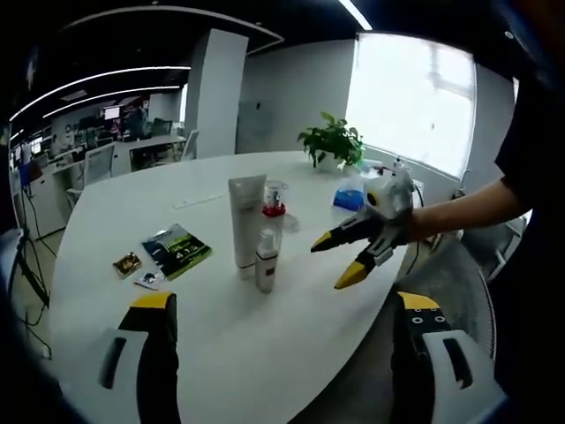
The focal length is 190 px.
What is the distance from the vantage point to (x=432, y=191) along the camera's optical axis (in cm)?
180.4

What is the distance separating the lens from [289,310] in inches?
10.70

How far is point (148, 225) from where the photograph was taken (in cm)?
40.4

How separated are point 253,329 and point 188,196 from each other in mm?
511

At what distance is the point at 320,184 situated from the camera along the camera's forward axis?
0.869 meters

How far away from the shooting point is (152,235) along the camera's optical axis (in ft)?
1.226

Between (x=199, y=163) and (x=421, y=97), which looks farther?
(x=421, y=97)

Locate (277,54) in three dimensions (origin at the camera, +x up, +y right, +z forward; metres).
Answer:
(2.978, -0.160, 2.599)

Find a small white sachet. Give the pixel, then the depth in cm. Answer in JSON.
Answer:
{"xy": [148, 279], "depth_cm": 26.2}

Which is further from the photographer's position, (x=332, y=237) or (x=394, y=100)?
(x=394, y=100)

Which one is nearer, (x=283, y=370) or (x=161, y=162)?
(x=283, y=370)

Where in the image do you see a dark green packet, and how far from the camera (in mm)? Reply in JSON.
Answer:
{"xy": [179, 250], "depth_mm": 348}

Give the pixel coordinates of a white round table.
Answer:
(106, 221)

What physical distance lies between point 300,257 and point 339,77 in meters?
2.799

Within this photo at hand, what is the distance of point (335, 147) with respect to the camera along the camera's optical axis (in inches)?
39.40

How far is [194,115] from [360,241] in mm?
2980

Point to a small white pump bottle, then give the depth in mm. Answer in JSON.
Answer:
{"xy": [267, 261], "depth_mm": 264}

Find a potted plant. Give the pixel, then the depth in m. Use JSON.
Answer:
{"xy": [333, 145], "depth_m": 0.996}

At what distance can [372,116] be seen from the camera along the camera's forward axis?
2.101 m

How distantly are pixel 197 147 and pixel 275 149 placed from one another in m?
1.407

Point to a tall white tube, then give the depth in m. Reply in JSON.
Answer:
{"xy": [246, 223], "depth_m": 0.267}

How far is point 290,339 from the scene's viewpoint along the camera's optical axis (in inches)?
8.81

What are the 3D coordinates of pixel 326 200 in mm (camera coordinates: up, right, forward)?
(41, 151, 691)
